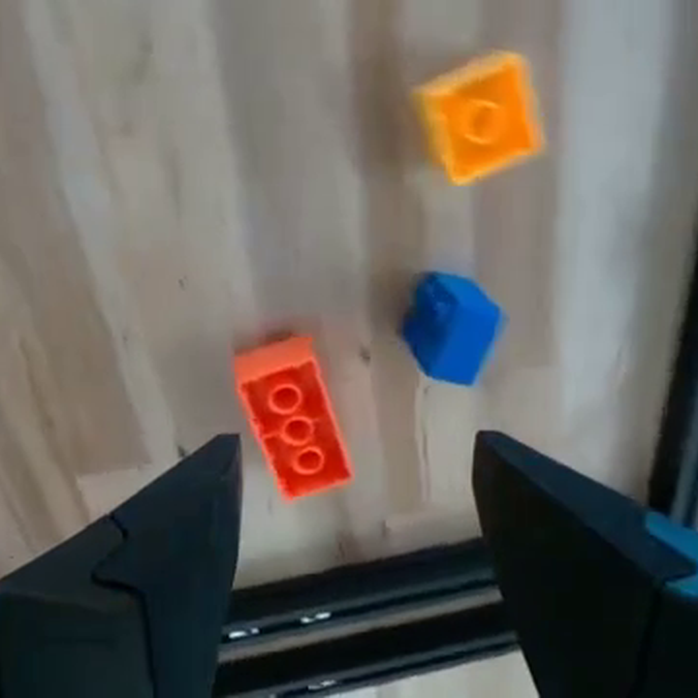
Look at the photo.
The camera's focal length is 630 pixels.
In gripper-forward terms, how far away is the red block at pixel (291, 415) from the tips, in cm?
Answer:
12.8 cm
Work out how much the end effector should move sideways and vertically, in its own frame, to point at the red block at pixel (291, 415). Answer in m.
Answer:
left 0.014 m and down 0.055 m
